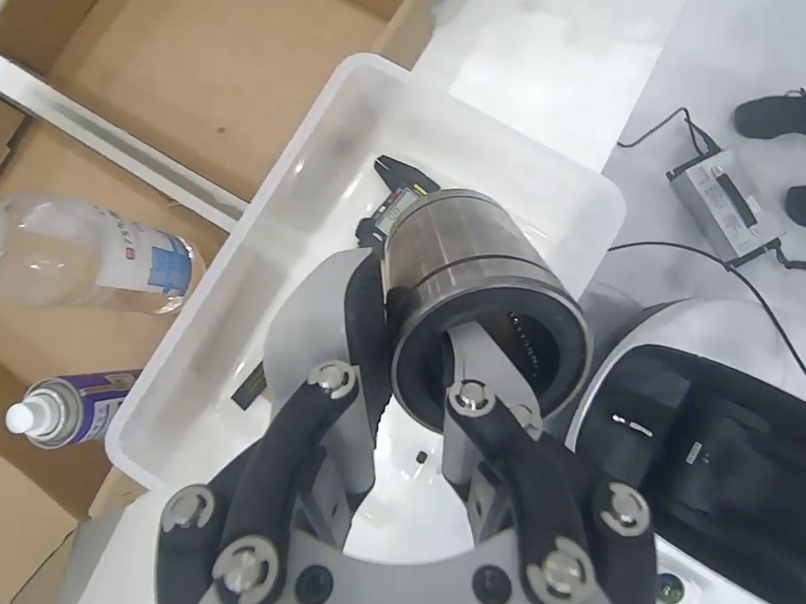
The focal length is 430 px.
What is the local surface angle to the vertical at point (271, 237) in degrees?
Roughly 3°
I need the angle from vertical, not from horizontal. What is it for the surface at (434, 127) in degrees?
Roughly 6°
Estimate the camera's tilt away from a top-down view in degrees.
Roughly 7°
